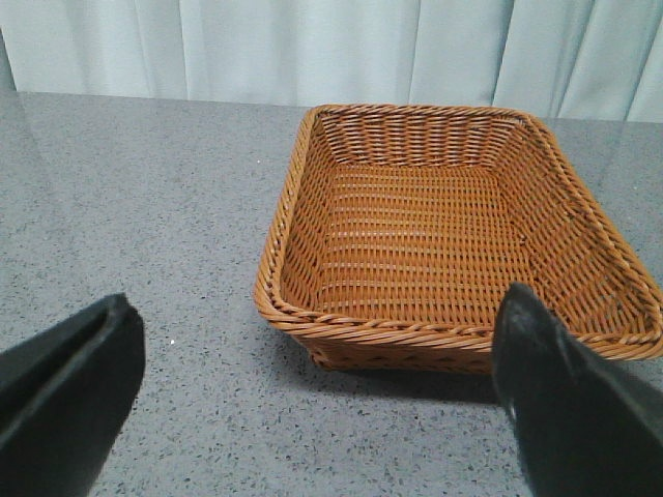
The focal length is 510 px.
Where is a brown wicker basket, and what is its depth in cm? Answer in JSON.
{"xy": [415, 209], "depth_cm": 48.5}
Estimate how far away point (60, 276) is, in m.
0.406
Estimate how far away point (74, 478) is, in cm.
7.8
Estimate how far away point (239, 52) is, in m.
0.694
